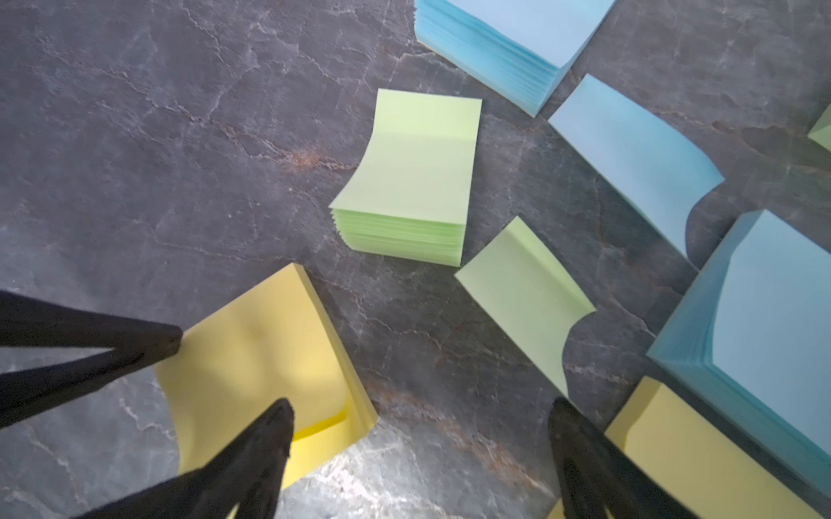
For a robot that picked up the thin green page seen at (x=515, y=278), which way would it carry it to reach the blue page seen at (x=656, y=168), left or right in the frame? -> right
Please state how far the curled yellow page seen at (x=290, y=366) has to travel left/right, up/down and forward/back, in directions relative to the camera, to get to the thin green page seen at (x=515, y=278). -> right: 10.2 centimeters, up: 3.6 centimeters, forward: 0.7 centimeters
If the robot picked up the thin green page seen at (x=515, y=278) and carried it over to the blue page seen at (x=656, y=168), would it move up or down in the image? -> up
